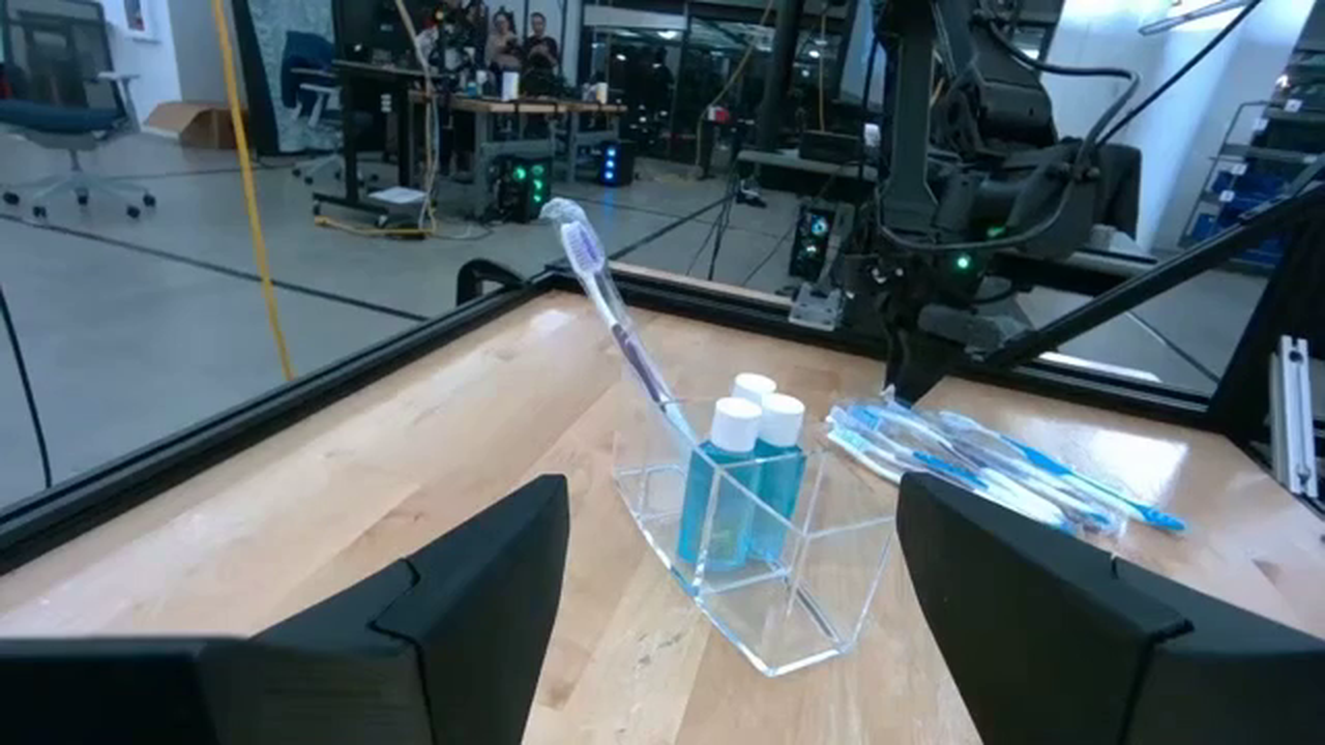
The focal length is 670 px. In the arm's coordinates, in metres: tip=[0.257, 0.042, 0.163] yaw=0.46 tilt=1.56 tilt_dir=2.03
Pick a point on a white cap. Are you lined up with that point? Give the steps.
White cap: at (733, 433)
Where the gripper would land if lowered straight down: below the picture
Error right in the picture ≈ 0.031 m
Error up in the picture ≈ 0.201 m
Picture right, in the arm's axes = (cos(yaw), sin(yaw)) = (cos(0.46), sin(0.46)) = (0.896, 0.444)
Picture up, in the arm's axes = (-sin(yaw), cos(yaw)) = (-0.444, 0.896)
Move = error right × picture right + error up × picture up = 0.031 × (0.896, 0.444) + 0.201 × (-0.444, 0.896) = (-0.061, 0.194) m
Target = tip + move = (0.257, 0.042) + (-0.061, 0.194) = (0.196, 0.236) m
Distance to move = √((-0.061)² + 0.194²) = 0.203 m
Lined up (within 0.02 m)? 0.203 ≥ 0.02, so no
